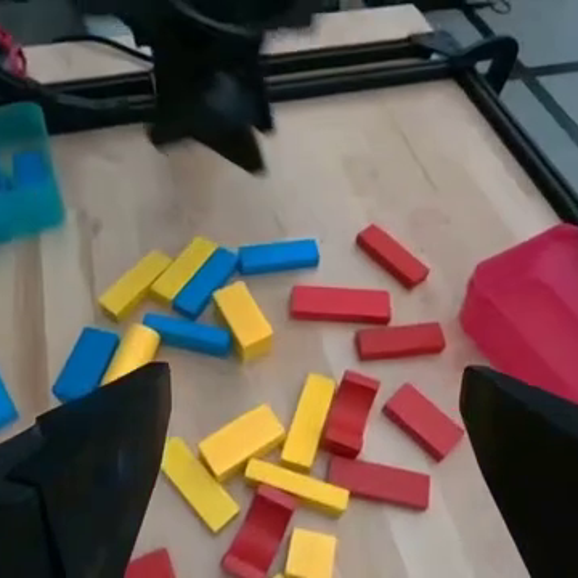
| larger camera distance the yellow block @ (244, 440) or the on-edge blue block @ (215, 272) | on-edge blue block |
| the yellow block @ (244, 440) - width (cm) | 3.0 |
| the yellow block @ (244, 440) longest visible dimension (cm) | 6.2 |
